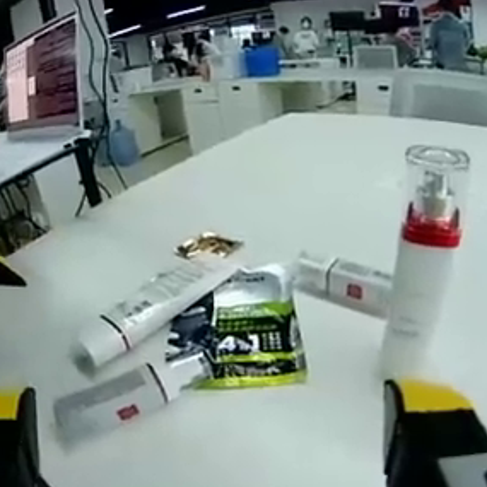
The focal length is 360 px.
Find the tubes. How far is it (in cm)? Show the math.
Pixel: (152, 311)
Edge pixels: (139, 291), (165, 325)
Span in the image = √((165 - 139)² + (325 - 291)²) = 43 px
True span ≈ 4.0 cm
Depth = focal length × true span / span in the image = 360 × 4.0 / 43 = 33.5 cm
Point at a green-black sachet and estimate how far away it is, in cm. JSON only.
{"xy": [253, 334], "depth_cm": 30.0}
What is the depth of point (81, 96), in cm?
57.6
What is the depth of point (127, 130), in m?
3.503
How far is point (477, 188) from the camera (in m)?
0.470
